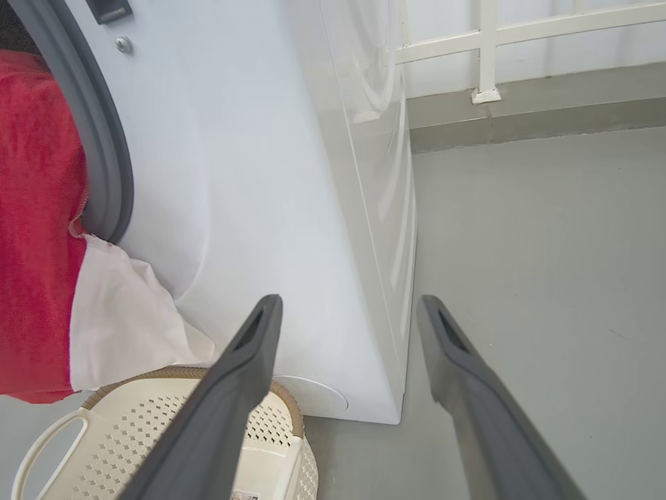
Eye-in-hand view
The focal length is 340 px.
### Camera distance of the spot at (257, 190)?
Around 200 millimeters

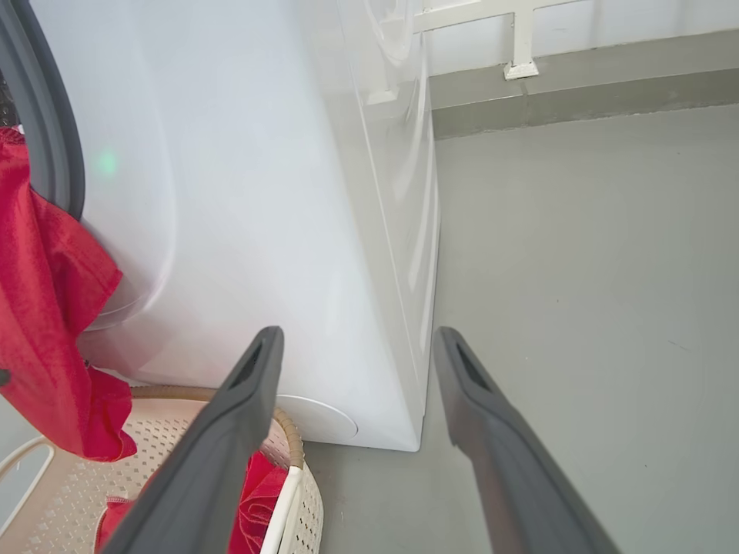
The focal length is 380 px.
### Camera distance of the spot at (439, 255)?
Around 613 millimeters

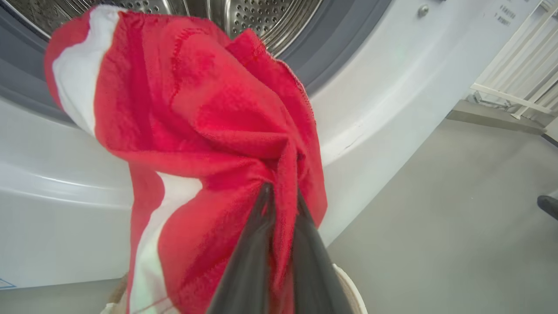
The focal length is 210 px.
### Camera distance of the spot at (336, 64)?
Around 171 millimeters

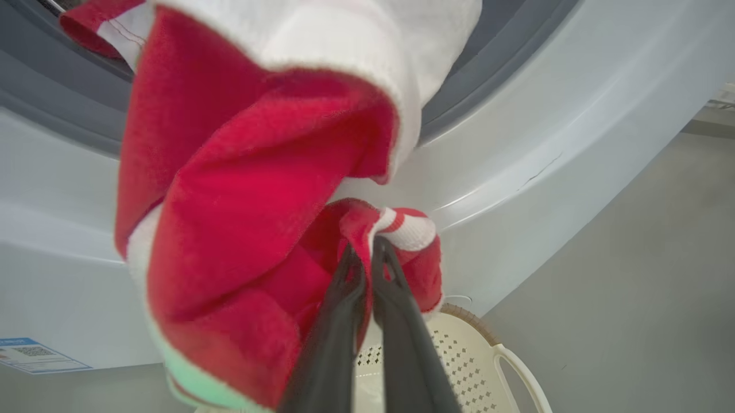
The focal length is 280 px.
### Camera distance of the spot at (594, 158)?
Around 189 millimeters

